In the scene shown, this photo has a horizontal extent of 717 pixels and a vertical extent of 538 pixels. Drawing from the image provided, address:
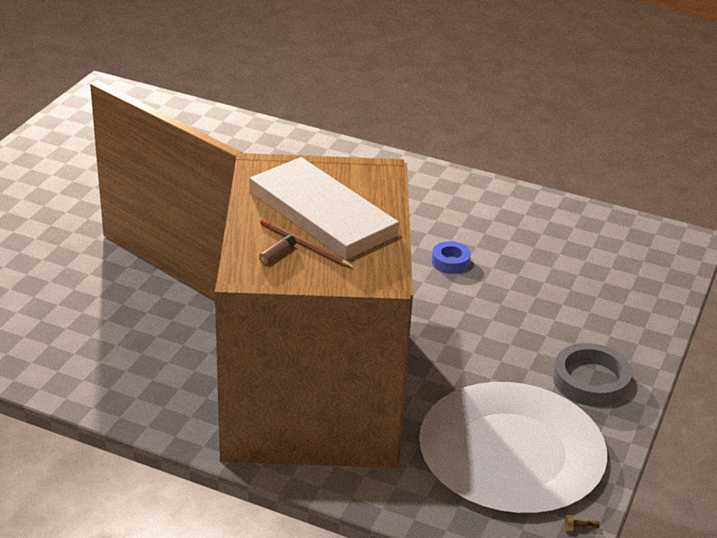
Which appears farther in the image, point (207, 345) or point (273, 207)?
point (207, 345)

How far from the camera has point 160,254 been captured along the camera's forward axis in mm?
1895

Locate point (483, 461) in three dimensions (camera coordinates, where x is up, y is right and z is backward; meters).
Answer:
(-0.237, 0.154, -1.615)

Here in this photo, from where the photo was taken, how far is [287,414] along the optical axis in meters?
1.555

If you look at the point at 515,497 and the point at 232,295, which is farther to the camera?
the point at 515,497

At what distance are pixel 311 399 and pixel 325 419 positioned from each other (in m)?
0.036

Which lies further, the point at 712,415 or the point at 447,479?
the point at 712,415

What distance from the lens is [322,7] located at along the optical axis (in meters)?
4.645

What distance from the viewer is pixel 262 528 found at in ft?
8.695

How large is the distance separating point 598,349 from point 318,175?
0.461 meters

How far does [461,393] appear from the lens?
1700 millimetres

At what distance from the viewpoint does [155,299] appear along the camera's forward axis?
185.7cm

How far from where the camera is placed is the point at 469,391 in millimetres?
1704

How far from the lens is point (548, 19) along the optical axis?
4.638 metres

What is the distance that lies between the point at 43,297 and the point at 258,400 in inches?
18.23

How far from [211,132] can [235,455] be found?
2.619 ft

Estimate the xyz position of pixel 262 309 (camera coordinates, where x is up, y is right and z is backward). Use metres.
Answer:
(-0.045, -0.106, -1.463)
